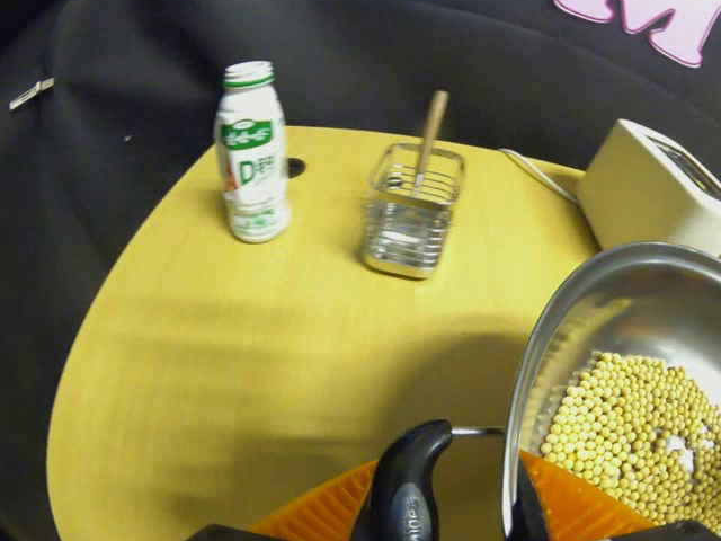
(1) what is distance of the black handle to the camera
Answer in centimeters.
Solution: Approximately 8.1cm
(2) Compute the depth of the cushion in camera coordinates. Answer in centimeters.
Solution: I can't find the cushion in this picture.
